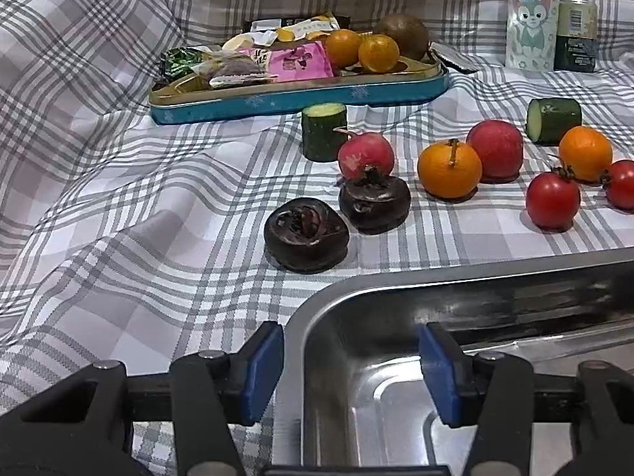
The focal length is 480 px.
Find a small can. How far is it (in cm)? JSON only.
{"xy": [575, 35], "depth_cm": 52.0}
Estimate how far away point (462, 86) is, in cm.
45.3
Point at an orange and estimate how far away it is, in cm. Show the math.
Position in the image: (448, 168)
Edges: (418, 177), (481, 165)
Size in the image = √((481 - 418)² + (177 - 165)²) = 64 px
Physical size ≈ 4.2 cm
Depth = focal length · physical size / size in the image = 480 · 4.2 / 64 = 31.5 cm
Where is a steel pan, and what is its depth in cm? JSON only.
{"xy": [596, 265], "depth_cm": 22.7}
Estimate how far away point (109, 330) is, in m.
0.184
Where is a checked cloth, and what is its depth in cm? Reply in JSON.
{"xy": [49, 162], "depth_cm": 36.5}
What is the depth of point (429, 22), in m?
0.599
